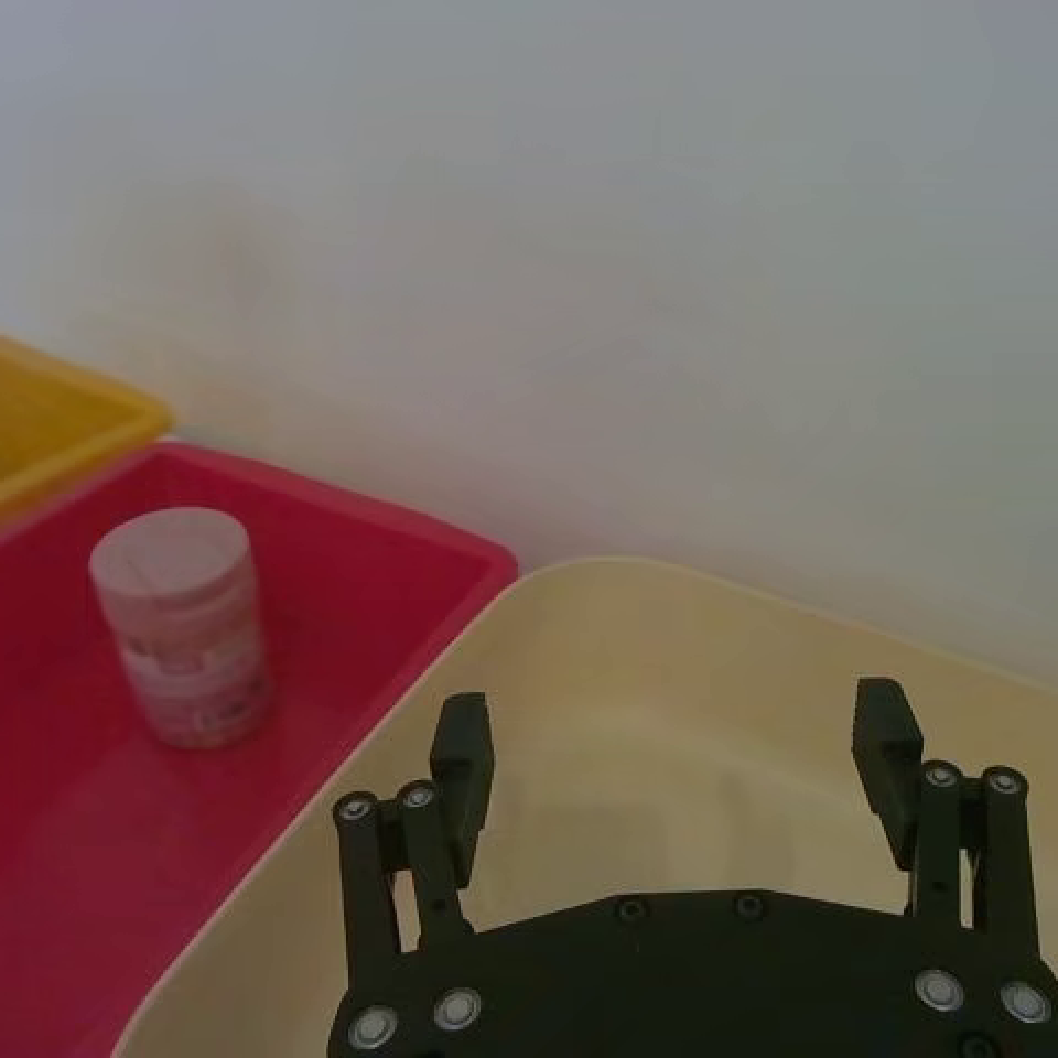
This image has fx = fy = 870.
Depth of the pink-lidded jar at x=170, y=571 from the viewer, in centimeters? 28.4 cm, roughly.
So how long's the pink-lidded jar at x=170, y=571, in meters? 0.089 m.
